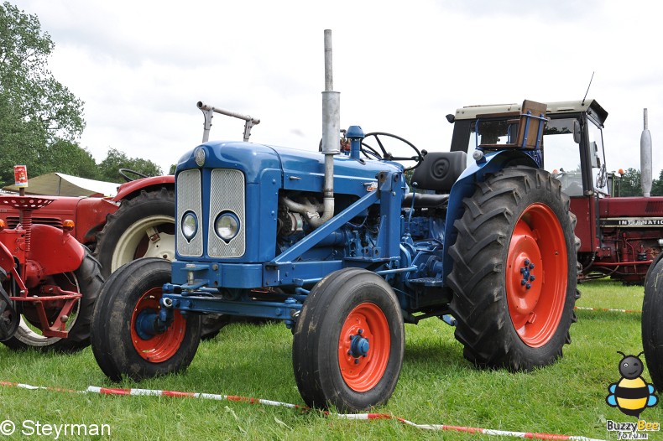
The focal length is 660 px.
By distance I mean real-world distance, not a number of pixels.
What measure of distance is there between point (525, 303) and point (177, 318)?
2.33 metres

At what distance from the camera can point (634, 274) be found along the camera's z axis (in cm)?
797

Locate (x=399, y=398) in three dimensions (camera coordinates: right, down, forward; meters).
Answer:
(0.36, 0.96, 3.54)

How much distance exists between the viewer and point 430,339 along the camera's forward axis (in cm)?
545

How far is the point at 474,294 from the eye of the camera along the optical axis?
13.2ft

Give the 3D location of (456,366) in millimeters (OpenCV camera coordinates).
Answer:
(810, 952, 4289)

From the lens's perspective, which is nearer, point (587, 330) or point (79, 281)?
point (79, 281)

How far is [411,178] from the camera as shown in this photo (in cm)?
529

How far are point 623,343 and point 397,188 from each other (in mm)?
2380

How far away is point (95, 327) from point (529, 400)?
2435 millimetres

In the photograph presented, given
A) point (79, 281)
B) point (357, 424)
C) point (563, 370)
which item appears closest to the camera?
point (357, 424)

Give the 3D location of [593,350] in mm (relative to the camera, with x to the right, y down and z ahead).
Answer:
(1920, 955, 4832)

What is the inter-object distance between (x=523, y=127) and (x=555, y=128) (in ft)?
11.0

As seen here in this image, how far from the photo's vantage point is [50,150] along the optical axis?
94.9ft

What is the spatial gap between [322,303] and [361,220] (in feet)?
4.09

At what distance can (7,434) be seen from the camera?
2955 mm

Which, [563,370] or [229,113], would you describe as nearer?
[563,370]

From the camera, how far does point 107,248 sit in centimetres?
568

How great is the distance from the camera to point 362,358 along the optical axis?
345 cm

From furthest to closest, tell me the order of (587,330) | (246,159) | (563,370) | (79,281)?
(587,330) → (79,281) → (563,370) → (246,159)

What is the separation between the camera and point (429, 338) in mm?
5496

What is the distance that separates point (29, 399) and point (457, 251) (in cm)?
258

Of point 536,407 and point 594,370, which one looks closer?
point 536,407
